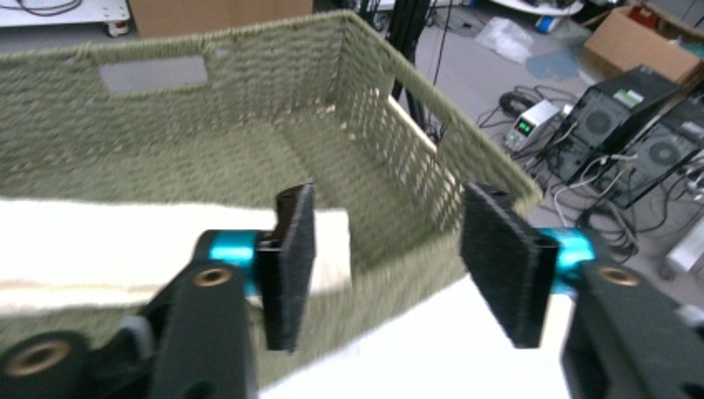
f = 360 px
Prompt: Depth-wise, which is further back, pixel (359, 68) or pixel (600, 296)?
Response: Pixel (359, 68).

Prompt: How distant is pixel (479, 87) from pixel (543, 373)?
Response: 1.726m.

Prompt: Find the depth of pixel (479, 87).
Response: 1.787m.

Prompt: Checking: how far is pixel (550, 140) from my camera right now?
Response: 1.387m.

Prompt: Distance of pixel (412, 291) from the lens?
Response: 0.249m.

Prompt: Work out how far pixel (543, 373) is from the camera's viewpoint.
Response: 0.285m.

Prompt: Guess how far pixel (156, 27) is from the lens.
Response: 1.521m.

